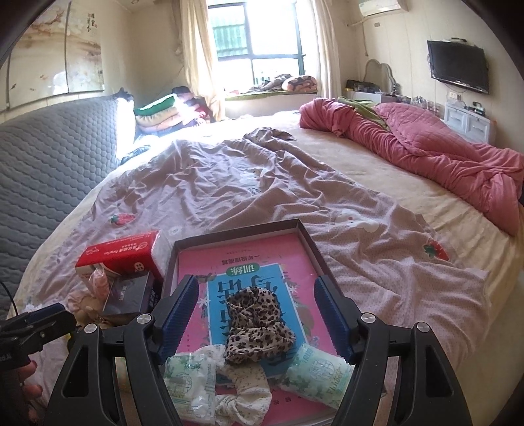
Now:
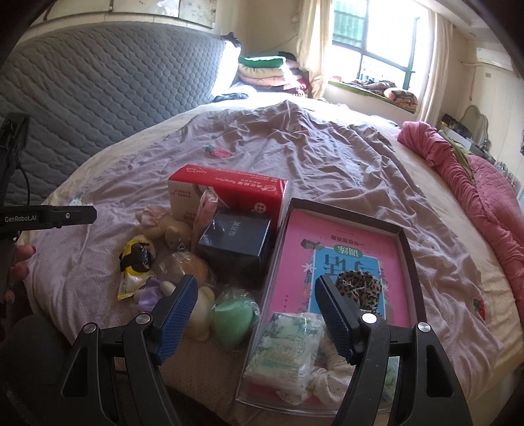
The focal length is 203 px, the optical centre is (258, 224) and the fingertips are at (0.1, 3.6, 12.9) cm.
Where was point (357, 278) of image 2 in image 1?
[247, 296]
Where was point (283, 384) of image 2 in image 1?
[185, 417]
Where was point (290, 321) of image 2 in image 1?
[178, 361]
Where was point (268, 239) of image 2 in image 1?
[152, 292]
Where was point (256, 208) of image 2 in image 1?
[137, 268]
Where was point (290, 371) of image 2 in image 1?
[185, 405]
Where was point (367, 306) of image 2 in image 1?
[261, 323]
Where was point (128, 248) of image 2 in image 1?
[68, 334]
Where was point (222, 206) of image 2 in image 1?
[116, 275]
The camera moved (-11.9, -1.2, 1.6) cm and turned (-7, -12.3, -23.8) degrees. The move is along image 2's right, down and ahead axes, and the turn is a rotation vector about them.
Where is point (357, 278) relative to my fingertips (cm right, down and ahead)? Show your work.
In image 1: (247, 296)
Lens distortion: too large to triangulate
Depth: about 23.1 cm
Right of the camera: about 12.8 cm
Down from the camera: about 6.9 cm
From the fingertips = (right, down, depth) - fingertips = (12.8, 6.9, 23.1) - (0.1, 3.6, 12.9) = (12.7, 3.3, 10.2) cm
If I closed now, would that point be between the fingertips? no
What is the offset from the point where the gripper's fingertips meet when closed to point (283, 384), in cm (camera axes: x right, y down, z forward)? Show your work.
In image 1: (185, 417)
Lens distortion: too large to triangulate
Depth: about 13.1 cm
Right of the camera: about 2.1 cm
Down from the camera: about 13.6 cm
From the fingertips = (right, down, depth) - fingertips = (2.1, 13.6, 13.1) - (0.1, 3.6, 12.9) = (2.0, 10.0, 0.2) cm
If I closed now, would that point be between the fingertips? no
